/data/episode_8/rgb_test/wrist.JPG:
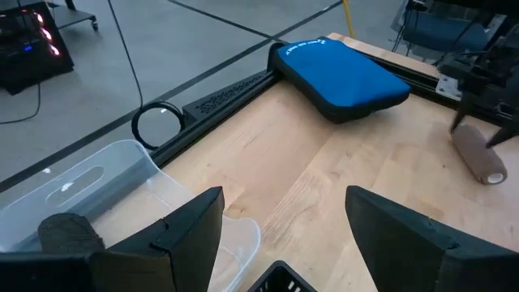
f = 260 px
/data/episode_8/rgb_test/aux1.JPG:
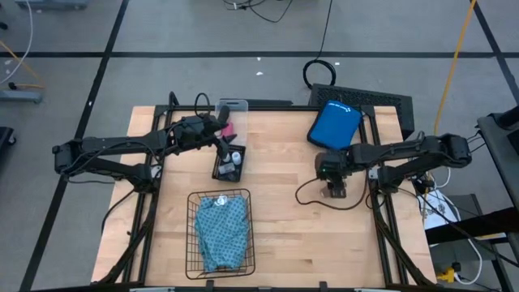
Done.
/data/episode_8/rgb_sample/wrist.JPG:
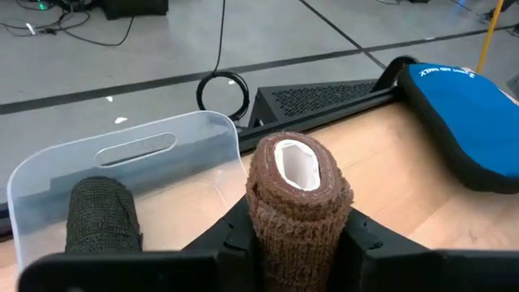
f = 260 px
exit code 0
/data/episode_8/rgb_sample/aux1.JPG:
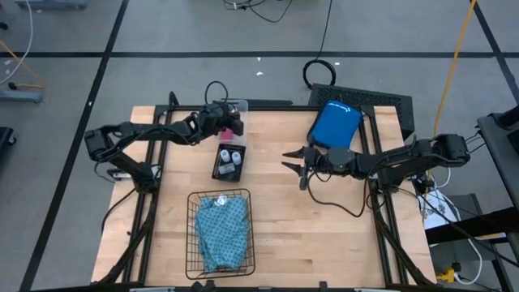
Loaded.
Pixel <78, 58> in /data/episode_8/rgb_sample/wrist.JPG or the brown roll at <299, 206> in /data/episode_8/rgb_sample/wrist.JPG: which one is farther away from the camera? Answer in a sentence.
Comparing the brown roll at <299, 206> in /data/episode_8/rgb_sample/wrist.JPG and pixel <78, 58> in /data/episode_8/rgb_sample/wrist.JPG, the more distant object is pixel <78, 58> in /data/episode_8/rgb_sample/wrist.JPG.
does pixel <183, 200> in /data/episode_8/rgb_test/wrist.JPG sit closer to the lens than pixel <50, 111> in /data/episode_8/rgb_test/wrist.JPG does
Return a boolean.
true
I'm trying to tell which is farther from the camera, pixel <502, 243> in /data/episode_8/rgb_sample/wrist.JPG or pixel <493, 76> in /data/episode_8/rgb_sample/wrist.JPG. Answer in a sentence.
Between pixel <502, 243> in /data/episode_8/rgb_sample/wrist.JPG and pixel <493, 76> in /data/episode_8/rgb_sample/wrist.JPG, the object deeper in the scene is pixel <493, 76> in /data/episode_8/rgb_sample/wrist.JPG.
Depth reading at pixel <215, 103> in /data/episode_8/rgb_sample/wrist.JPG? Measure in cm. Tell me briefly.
The camera is separated from pixel <215, 103> in /data/episode_8/rgb_sample/wrist.JPG by 155 cm.
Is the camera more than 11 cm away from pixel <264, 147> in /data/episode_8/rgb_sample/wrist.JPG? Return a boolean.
false
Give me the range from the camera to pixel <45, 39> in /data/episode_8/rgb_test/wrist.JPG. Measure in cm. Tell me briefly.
Pixel <45, 39> in /data/episode_8/rgb_test/wrist.JPG sits 190 cm from the camera.
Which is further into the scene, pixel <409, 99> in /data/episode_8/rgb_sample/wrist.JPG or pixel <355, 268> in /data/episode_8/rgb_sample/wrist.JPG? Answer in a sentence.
In terms of distance to the camera, between pixel <409, 99> in /data/episode_8/rgb_sample/wrist.JPG and pixel <355, 268> in /data/episode_8/rgb_sample/wrist.JPG the larger belongs to pixel <409, 99> in /data/episode_8/rgb_sample/wrist.JPG.
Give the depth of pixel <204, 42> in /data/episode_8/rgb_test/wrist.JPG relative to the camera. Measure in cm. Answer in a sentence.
Looking through the camera, pixel <204, 42> in /data/episode_8/rgb_test/wrist.JPG is about 256 cm away.
